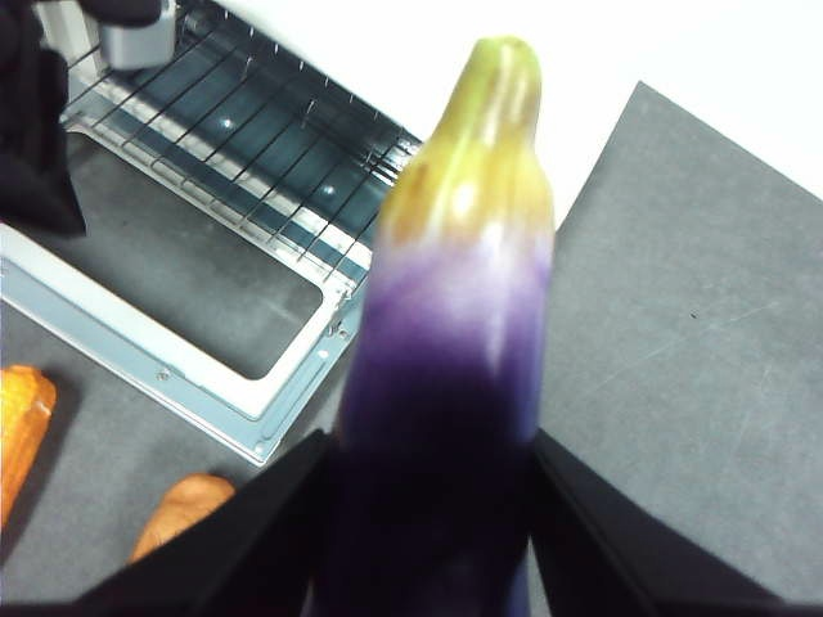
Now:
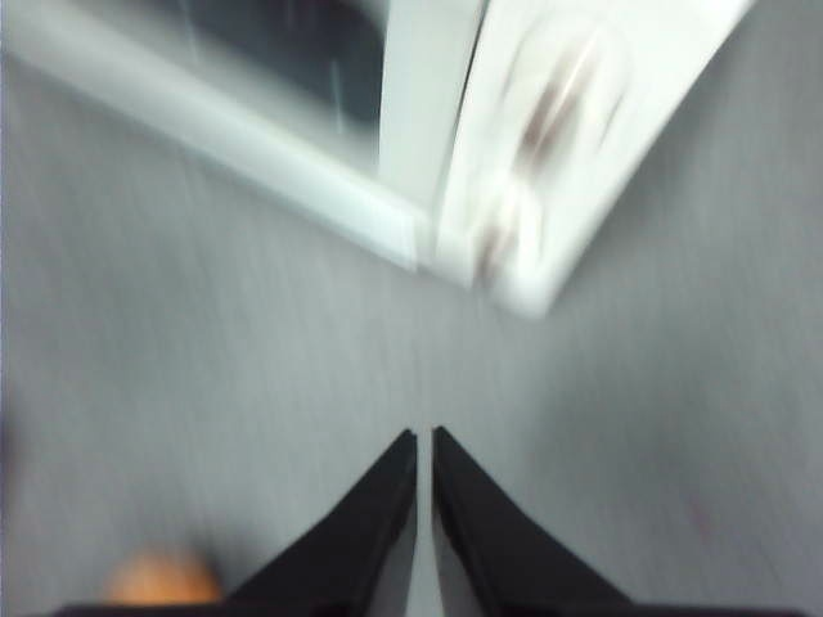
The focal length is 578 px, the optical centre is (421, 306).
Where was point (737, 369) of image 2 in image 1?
[568, 399]
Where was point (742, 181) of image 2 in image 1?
[587, 276]
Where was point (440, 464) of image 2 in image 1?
on the gripper
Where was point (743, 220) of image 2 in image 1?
[585, 302]
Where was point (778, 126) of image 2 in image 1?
[615, 241]
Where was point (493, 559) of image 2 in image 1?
on the gripper
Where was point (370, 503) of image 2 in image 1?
on the gripper
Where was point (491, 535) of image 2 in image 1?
on the gripper
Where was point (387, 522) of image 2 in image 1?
on the gripper
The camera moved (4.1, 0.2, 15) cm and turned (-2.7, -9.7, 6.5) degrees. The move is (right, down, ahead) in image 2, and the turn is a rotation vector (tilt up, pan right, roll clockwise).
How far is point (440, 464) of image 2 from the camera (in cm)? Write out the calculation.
Same point in image 1: it moves with the camera, so can't triangulate
Depth by eye ~ 10.1 cm
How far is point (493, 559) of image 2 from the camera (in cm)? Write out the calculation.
Same point in image 1: it moves with the camera, so can't triangulate
Depth by eye ~ 7.3 cm
